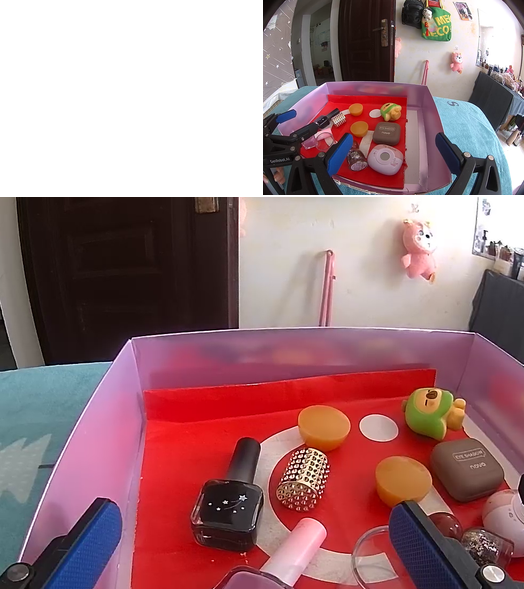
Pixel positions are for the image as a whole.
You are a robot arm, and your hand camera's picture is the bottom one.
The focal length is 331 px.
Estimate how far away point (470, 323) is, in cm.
126.0
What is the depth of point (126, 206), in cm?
74.5
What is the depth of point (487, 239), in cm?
104.9
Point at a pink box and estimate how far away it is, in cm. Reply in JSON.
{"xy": [79, 436], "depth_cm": 13.9}
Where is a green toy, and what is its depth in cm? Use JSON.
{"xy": [432, 412], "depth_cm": 21.5}
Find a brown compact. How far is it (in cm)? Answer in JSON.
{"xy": [465, 468], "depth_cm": 18.1}
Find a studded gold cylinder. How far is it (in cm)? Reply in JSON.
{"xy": [303, 480], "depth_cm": 17.5}
